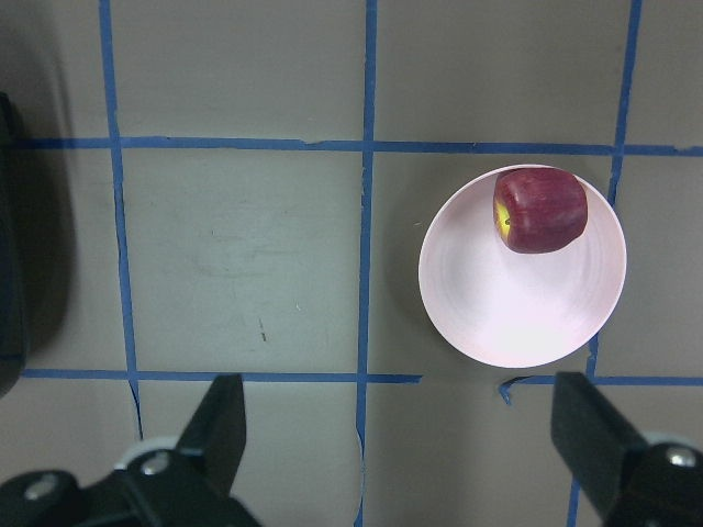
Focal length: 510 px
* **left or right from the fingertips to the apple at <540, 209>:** right
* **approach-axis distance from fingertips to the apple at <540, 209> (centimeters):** 27.5
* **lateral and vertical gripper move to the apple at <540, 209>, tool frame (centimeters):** 13.0 right, 2.7 up
